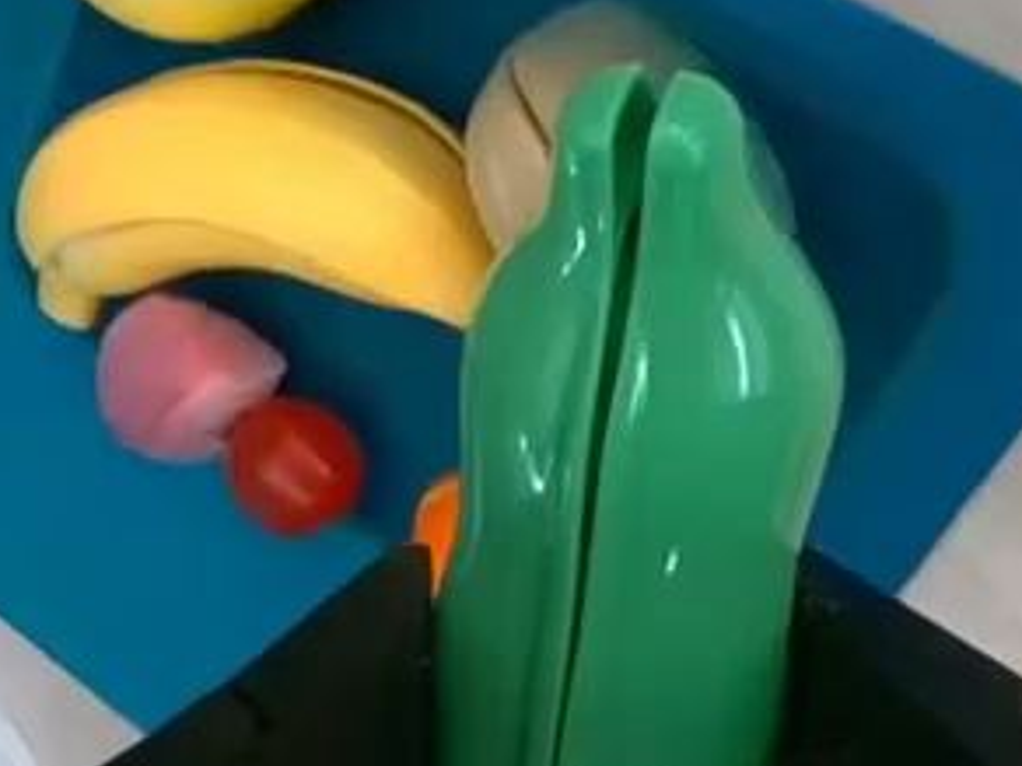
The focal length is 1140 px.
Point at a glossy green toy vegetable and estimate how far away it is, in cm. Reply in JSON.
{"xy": [652, 355], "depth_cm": 7.2}
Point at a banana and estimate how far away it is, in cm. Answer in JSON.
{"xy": [257, 162], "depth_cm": 17.5}
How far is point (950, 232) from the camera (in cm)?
16.8
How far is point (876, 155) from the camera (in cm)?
17.1
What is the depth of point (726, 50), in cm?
17.7
